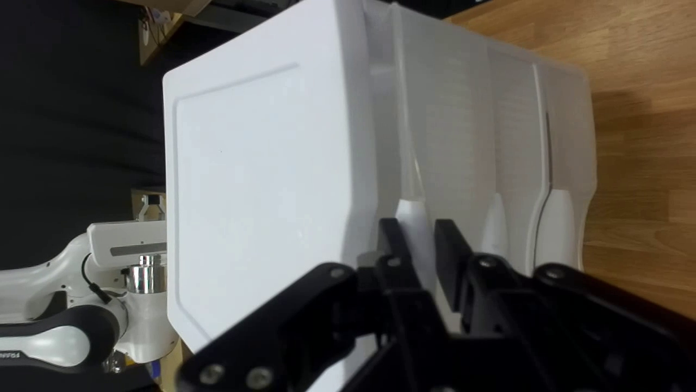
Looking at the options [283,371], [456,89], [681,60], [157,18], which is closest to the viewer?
[283,371]

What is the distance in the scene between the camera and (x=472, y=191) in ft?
0.697

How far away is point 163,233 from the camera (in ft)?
2.368

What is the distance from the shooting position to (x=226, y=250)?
32.0cm

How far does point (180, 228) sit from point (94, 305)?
0.379m

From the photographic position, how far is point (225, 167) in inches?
12.26

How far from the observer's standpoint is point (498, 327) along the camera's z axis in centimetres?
10.2

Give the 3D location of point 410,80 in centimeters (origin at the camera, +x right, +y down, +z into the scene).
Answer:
(3.1, -5.7, 19.4)

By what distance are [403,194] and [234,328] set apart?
112 mm

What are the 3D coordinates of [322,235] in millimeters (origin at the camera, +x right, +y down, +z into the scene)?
(-13, 19, 201)

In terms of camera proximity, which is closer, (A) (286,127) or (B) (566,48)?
(A) (286,127)

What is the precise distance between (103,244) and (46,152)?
1.189 meters

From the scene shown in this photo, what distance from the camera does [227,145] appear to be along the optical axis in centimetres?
30.6

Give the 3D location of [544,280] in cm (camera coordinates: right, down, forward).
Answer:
(5.8, 2.4, 11.8)

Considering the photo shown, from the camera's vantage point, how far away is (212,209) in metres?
0.342

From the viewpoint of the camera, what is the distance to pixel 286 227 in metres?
0.233

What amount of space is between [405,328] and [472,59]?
175 millimetres

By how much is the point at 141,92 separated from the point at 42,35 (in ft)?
1.278

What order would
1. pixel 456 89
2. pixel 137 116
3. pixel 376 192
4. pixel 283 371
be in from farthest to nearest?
pixel 137 116 > pixel 456 89 > pixel 376 192 > pixel 283 371

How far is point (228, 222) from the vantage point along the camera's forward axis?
0.312m

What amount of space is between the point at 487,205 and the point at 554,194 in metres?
0.074

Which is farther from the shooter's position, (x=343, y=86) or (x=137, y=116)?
(x=137, y=116)

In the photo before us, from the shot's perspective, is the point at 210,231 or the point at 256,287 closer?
the point at 256,287
